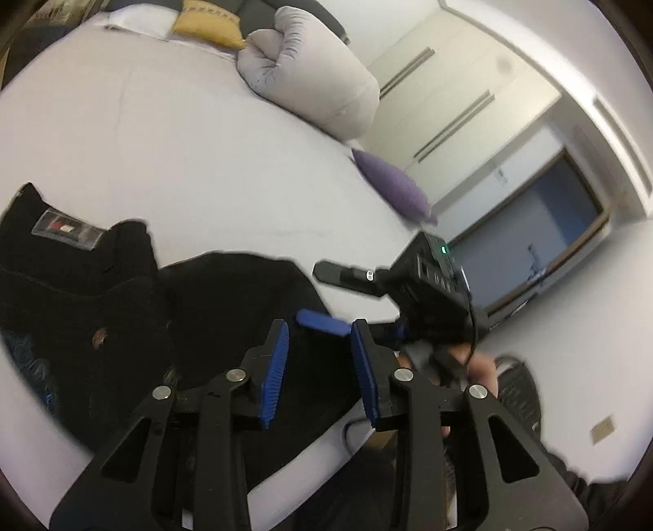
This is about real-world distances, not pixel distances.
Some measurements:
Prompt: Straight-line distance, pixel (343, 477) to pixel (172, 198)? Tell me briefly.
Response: Approximately 47.7 cm.

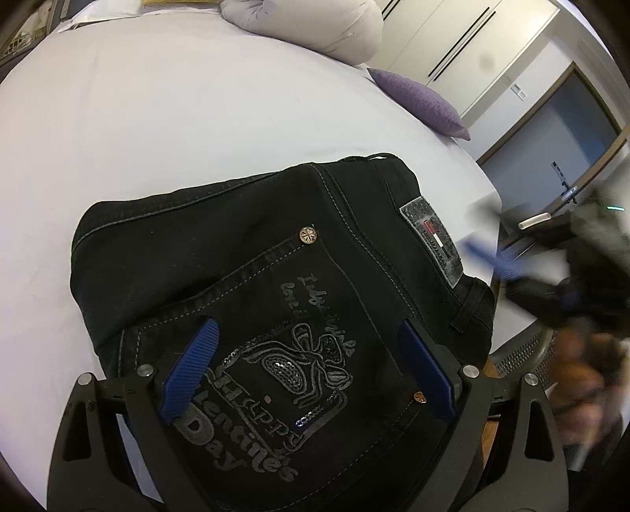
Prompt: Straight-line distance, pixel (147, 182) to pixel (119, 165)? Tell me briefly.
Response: Approximately 5.4 cm.

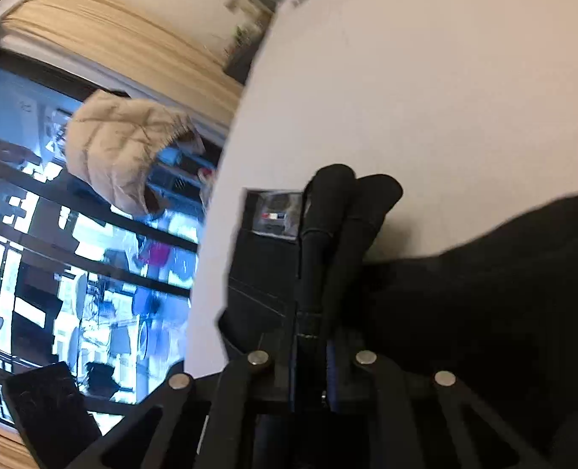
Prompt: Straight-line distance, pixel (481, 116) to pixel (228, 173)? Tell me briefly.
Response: Approximately 42.6 cm.

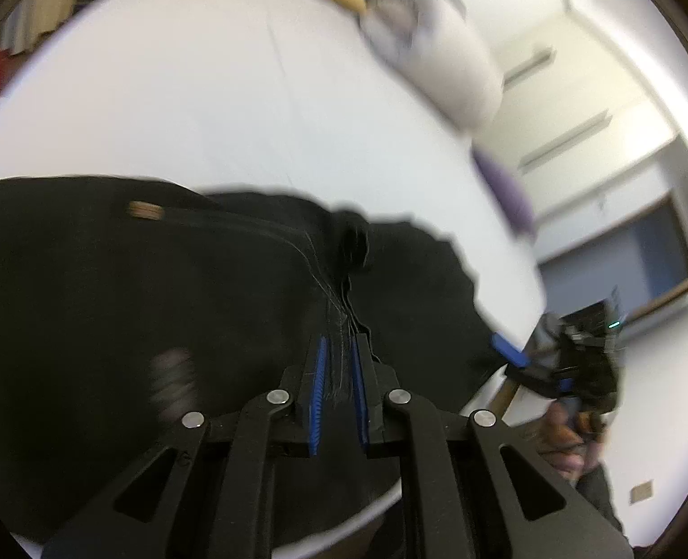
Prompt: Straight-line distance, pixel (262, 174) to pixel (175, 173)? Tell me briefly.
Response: Approximately 9.5 cm.

